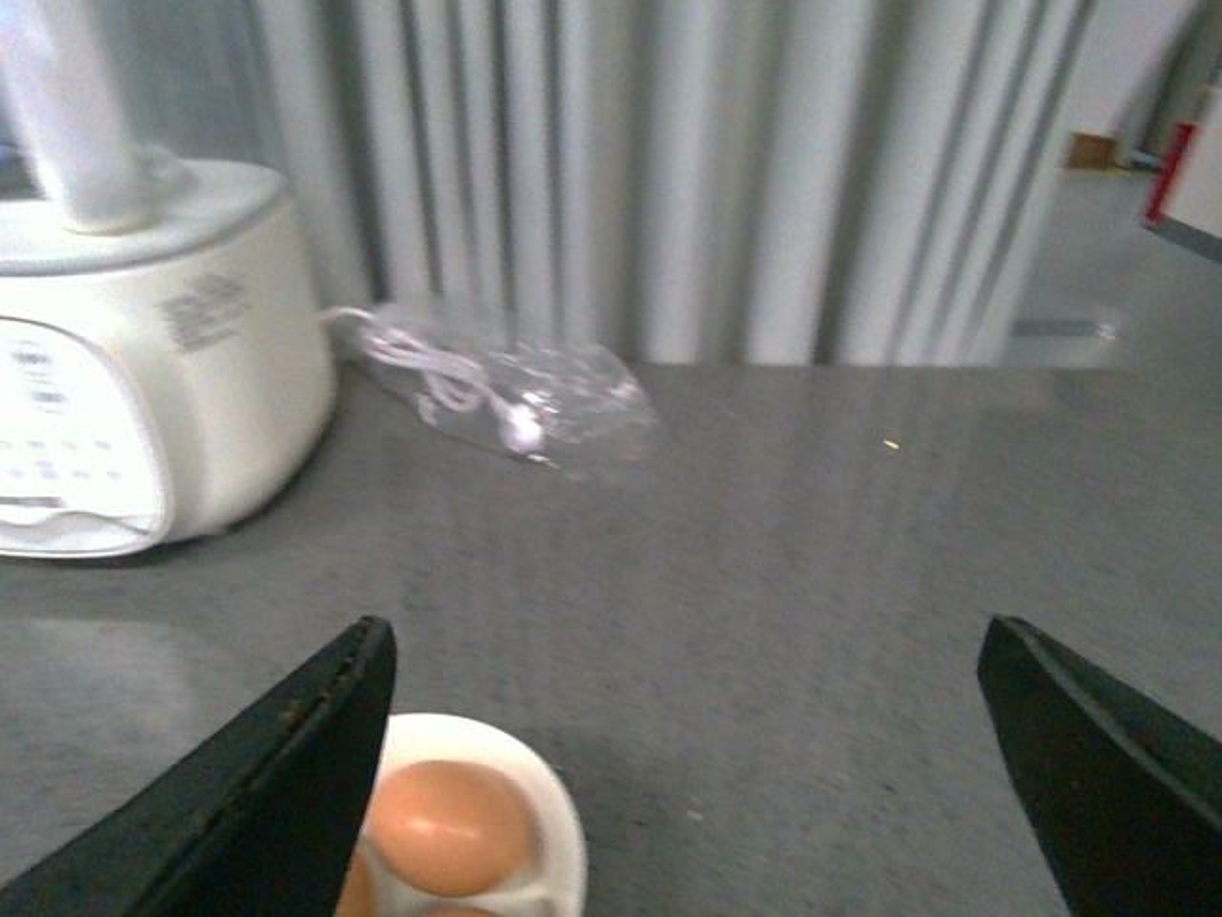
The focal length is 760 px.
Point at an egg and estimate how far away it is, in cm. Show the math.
Pixel: (451, 822)
Opposite edges: (388, 863), (514, 787)
Apparent span = √((514 − 388)² + (863 − 787)²) = 147 px
True span ≈ 4.7 cm
Distance from the camera = focal length × true span / apparent span = 760 × 4.7 / 147 = 24.3 cm
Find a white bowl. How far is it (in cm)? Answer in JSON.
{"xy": [548, 889], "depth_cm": 25.4}
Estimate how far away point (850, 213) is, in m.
0.612
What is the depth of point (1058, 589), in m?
0.428
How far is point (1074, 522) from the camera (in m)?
0.485
